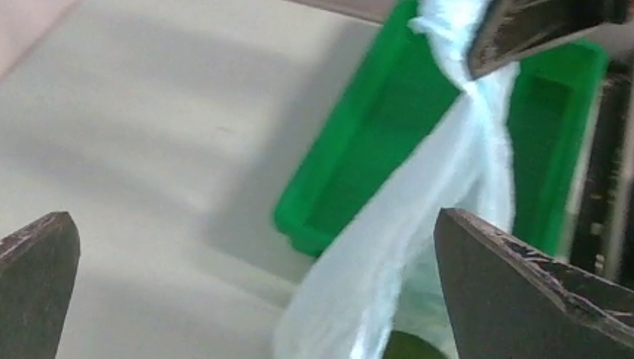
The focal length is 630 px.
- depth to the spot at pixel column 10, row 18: 77 centimetres.
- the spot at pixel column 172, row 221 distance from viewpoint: 66 centimetres.
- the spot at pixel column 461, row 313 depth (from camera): 13 centimetres.
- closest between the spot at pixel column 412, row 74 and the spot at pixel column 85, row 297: The spot at pixel column 85, row 297.
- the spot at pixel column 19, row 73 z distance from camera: 79 centimetres.
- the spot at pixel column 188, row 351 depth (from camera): 58 centimetres.
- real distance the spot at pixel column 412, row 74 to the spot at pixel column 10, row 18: 52 centimetres.
